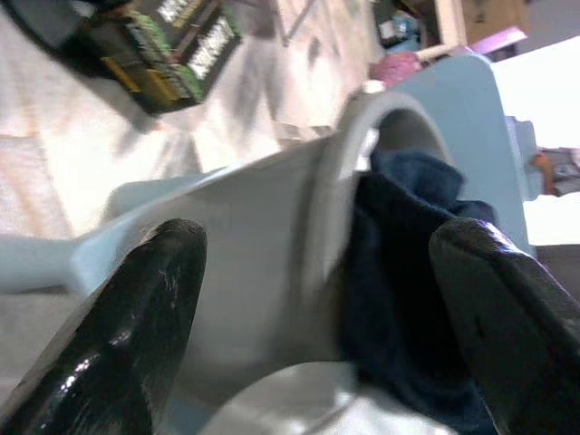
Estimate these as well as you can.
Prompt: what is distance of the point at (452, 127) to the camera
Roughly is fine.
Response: 41 centimeters.

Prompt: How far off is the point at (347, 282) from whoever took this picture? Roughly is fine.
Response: 19 centimeters.

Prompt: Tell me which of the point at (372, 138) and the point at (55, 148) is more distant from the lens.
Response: the point at (55, 148)

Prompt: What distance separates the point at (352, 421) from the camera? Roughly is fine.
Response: I'd estimate 16 centimeters.

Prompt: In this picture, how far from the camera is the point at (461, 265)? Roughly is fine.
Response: Maybe 8 centimeters.

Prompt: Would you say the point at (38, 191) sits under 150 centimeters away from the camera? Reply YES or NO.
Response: YES.

